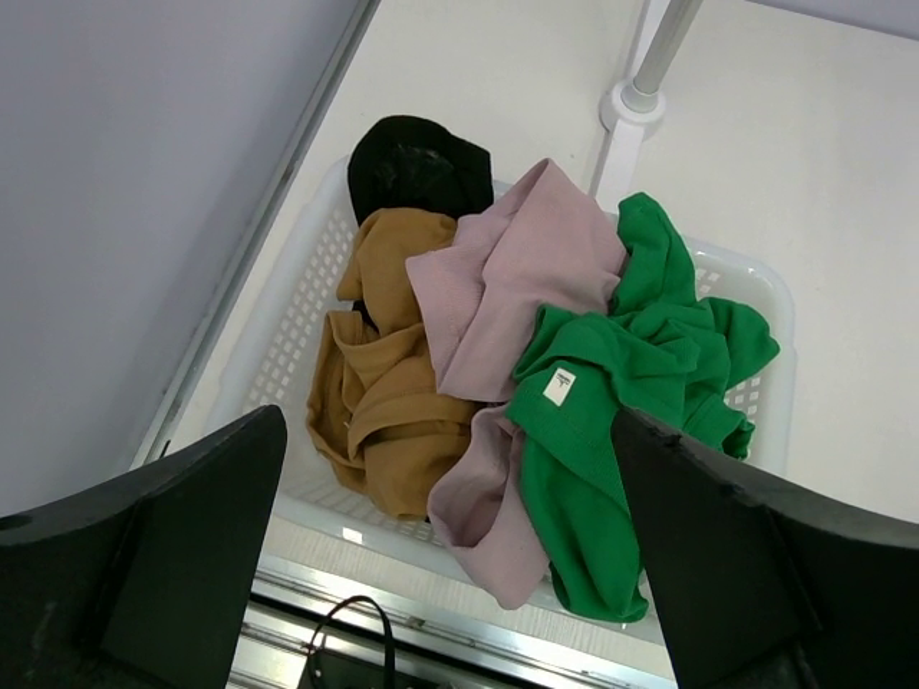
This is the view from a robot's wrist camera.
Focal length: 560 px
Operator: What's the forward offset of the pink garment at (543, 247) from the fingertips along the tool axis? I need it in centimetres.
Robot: 18.4cm along the approach axis.
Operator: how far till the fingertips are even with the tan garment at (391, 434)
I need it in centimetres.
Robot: I'd say 11.2cm.
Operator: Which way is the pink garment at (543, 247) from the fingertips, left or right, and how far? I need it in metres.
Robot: Estimate: 0.050m right.
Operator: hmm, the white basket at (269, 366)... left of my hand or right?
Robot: Looks like left.
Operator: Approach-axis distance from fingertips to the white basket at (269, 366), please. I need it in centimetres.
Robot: 15.2cm from the fingertips.
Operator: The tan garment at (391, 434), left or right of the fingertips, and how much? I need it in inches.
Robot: It comes to 1.8in left.
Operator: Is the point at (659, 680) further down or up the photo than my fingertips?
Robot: The point at (659, 680) is further down in the photo.
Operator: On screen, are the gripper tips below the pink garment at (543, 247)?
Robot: Yes.
